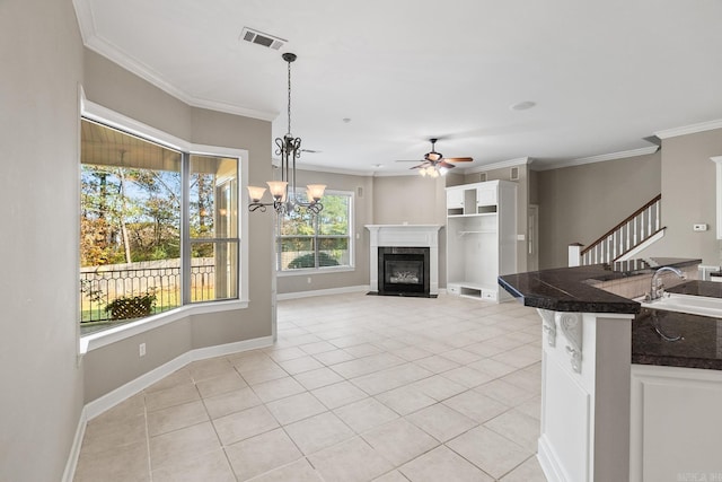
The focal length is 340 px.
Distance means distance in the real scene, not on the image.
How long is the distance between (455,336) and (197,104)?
4.41m

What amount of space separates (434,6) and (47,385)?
10.3ft

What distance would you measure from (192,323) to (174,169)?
175 cm

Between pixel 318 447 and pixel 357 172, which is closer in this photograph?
pixel 318 447

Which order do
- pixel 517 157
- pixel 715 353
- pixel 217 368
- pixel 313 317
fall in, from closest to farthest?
pixel 715 353
pixel 217 368
pixel 313 317
pixel 517 157

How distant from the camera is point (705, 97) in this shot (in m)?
3.93

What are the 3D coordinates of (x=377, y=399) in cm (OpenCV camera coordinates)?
(14, 139, 301)

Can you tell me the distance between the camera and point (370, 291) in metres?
8.46

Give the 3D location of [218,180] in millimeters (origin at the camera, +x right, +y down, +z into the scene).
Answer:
(-1725, -736, 4133)

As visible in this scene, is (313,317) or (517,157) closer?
(313,317)

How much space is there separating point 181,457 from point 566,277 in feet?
9.09

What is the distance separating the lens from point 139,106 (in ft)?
10.5

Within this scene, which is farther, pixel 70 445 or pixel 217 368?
pixel 217 368

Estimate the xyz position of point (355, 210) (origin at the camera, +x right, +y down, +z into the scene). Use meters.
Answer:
(-0.13, -0.76, 8.52)

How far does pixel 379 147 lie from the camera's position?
622cm

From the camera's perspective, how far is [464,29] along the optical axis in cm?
264

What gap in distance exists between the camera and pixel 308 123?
495 centimetres

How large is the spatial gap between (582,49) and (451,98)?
137cm

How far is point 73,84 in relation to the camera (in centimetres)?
227

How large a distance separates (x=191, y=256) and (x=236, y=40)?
2354 mm

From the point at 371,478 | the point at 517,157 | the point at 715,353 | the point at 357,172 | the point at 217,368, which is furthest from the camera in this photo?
the point at 357,172

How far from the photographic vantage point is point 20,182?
4.35 feet

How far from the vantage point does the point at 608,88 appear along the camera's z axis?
3719 millimetres
